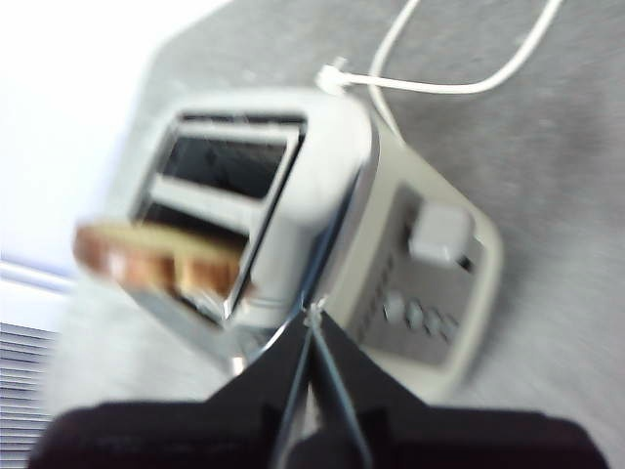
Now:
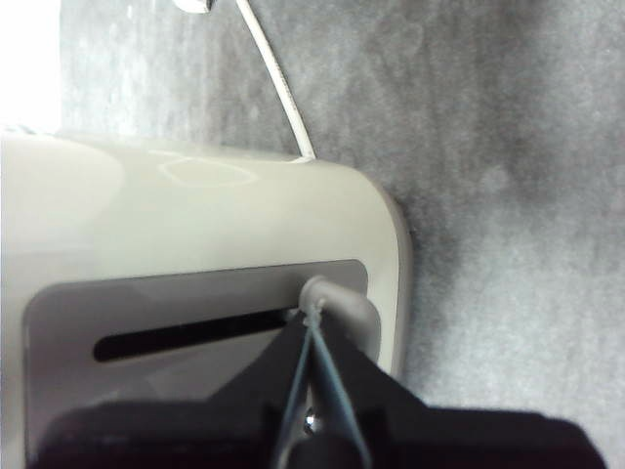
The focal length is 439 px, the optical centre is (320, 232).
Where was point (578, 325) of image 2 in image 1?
[603, 310]
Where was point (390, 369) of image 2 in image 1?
[480, 324]
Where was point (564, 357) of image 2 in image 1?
[592, 328]
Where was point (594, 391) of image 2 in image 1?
[608, 347]
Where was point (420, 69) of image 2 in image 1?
[518, 162]
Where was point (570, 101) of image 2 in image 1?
[611, 192]
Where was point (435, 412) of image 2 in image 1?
on the gripper
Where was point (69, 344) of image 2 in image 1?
[399, 211]
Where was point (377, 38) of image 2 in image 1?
[490, 140]
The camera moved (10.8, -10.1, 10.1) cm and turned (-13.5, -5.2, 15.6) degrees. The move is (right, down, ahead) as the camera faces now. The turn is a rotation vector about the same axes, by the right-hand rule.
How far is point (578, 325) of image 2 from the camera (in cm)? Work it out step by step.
In image 1: (603, 310)
Lens distortion: small
With the camera's turn undone = (603, 310) rotated by (13.5, 5.2, -15.6) degrees = (662, 118)
Parallax in y = 118 - 325 = -207 px
Pixels from centre = 118 - 232 = -114 px
Depth = (focal length * move down - pixels from centre * move ahead) / parallax = (439 * (-10.1) - (-114) * 10.1) / (-207) = (-4433.9 - (-1151.4)) / (-207) = -3282.5 / (-207) = 15.9 cm
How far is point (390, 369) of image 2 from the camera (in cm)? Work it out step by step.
In image 1: (480, 324)
Lens distortion: small
With the camera's turn undone = (480, 324) rotated by (13.5, 5.2, -15.6) degrees = (530, 169)
Parallax in y = 169 - 369 = -200 px
Pixels from centre = 169 - 232 = -63 px
Depth = (focal length * move down - pixels from centre * move ahead) / parallax = (439 * (-10.1) - (-63) * 10.1) / (-200) = (-4433.9 - (-636.3)) / (-200) = -3797.6 / (-200) = 19.0 cm
